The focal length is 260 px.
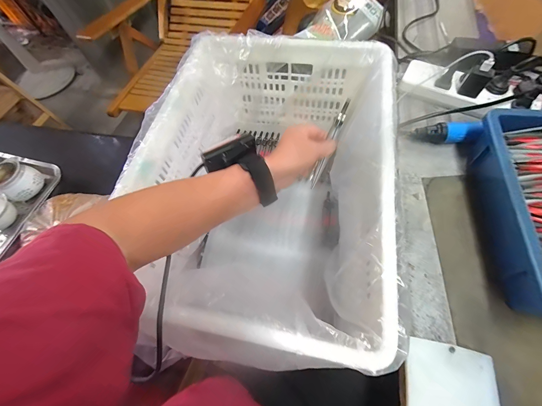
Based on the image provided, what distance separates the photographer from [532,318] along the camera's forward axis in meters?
0.318

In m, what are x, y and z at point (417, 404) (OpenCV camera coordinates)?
(0.162, 0.222, 0.285)

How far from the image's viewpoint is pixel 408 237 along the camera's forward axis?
0.376m

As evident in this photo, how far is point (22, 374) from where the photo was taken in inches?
5.06

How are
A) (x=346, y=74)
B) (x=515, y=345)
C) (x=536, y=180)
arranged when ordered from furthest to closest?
(x=346, y=74) > (x=536, y=180) > (x=515, y=345)

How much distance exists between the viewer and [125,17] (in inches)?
38.37

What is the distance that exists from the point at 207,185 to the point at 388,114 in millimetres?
271

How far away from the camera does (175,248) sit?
28.6cm

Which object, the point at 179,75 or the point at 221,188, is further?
the point at 179,75

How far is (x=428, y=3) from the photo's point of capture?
0.651 meters

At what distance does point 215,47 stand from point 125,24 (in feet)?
2.626

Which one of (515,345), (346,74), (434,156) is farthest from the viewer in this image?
(346,74)

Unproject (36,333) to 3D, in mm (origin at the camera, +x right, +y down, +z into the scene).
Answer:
(-130, 72, 143)

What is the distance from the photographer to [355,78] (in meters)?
0.494

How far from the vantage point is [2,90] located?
116.0cm

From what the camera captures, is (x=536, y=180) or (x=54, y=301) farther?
(x=536, y=180)

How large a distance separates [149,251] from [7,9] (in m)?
2.371

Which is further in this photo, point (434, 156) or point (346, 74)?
point (346, 74)

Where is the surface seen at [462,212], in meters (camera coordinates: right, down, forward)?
(0.287, 0.015, 0.386)

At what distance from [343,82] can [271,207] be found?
28.7 cm

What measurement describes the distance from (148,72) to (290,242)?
1001 mm

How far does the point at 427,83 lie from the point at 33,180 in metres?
0.821

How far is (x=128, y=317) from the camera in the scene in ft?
0.751
